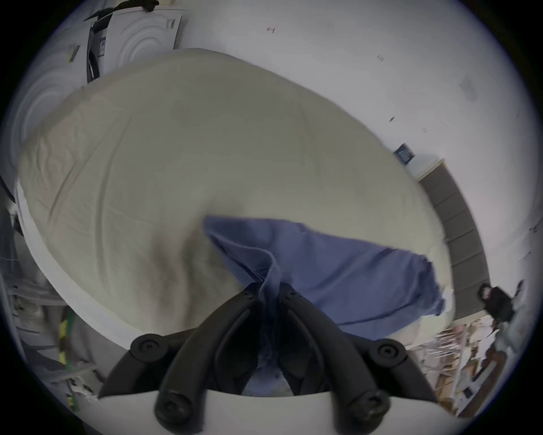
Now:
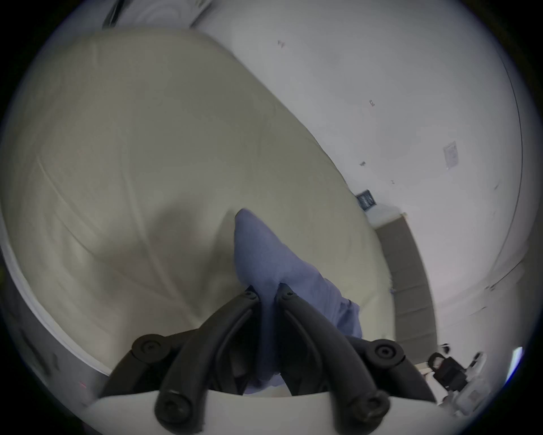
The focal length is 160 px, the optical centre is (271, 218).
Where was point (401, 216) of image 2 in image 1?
[440, 162]
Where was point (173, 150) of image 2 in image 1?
[253, 157]
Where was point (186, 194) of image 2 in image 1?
[282, 192]
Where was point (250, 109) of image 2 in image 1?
[282, 99]
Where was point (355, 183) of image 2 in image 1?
[390, 140]
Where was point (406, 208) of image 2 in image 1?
[443, 154]
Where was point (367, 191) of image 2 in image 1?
[404, 145]
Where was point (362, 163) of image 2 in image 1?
[391, 119]
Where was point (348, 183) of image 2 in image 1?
[384, 141]
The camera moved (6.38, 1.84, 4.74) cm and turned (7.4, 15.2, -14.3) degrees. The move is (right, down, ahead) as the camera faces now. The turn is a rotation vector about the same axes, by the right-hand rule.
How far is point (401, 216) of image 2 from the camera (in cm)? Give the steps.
Same point in image 1: (440, 162)
Lens distortion: too large to triangulate
Depth by eye ~ 109.9 cm
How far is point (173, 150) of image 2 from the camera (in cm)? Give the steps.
Same point in image 1: (253, 157)
Lens distortion: too large to triangulate
Depth by eye ~ 17.7 cm
